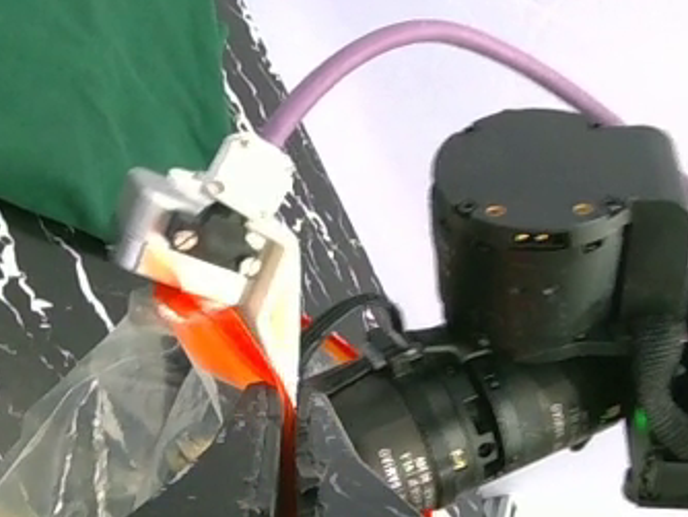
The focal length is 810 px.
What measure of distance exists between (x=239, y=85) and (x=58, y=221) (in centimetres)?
26.9

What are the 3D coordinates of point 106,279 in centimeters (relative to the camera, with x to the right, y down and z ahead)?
(-13.4, 1.2, 44.7)

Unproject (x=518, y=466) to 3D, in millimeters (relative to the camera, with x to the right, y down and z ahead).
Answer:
(58, 69, 266)

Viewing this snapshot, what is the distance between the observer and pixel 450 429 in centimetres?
25.4

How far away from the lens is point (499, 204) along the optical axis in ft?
0.710

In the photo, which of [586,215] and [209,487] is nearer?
[209,487]

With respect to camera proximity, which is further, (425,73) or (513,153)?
(425,73)

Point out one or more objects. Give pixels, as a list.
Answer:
- red-orange zip strip (223,326)

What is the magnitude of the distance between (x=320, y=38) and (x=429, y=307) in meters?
0.285

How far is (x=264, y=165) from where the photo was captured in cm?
23.0

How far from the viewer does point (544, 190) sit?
218 mm

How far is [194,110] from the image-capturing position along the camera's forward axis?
548 millimetres

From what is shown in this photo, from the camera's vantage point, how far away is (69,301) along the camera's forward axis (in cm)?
41.7

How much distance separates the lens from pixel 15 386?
1.212 ft

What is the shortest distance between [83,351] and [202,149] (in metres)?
0.180

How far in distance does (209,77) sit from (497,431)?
1.286ft

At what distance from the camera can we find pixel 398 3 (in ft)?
2.381

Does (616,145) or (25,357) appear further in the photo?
(25,357)
